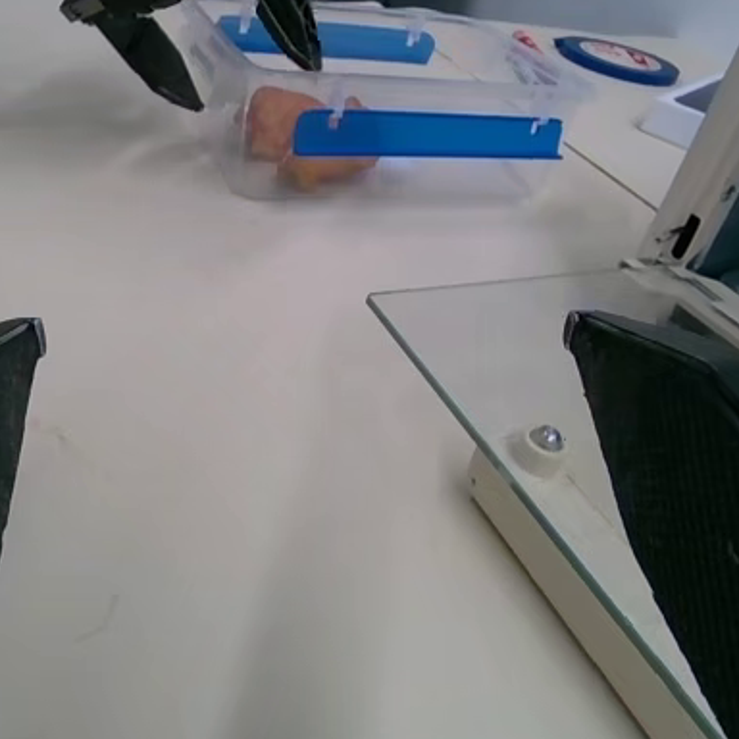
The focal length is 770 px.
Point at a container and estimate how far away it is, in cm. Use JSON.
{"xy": [437, 122], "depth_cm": 35.5}
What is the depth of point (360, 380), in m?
0.263
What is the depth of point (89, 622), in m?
0.177
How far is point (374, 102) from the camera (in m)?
0.338
